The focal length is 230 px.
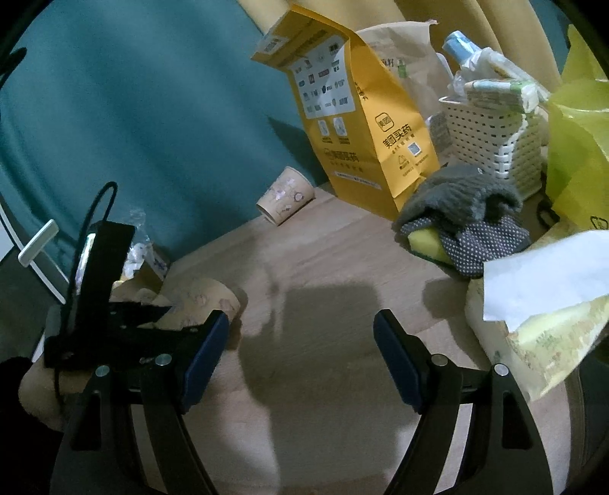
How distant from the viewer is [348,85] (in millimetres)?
175

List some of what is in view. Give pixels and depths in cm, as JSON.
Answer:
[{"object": "yellow sponge", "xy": [426, 244], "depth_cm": 19.1}]

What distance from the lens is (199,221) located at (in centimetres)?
48.3

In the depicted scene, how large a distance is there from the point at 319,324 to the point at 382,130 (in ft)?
0.643

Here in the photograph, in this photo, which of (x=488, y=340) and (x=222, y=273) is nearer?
(x=488, y=340)

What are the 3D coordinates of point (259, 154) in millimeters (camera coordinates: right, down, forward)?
(-77, -175, 407)

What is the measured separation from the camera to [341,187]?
335 millimetres

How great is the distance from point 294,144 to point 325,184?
0.321 ft

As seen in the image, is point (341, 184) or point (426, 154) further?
point (341, 184)

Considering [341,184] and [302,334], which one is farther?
[341,184]

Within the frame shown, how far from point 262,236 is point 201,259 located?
0.153 meters

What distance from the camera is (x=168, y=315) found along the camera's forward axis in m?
0.205

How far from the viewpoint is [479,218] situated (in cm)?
12.3

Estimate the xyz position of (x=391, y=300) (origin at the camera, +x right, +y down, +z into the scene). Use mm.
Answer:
(80, 46, 194)

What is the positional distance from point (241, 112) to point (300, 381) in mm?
412

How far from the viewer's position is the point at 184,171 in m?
0.402

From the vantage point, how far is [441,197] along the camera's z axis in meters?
0.162

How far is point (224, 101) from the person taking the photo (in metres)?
0.338
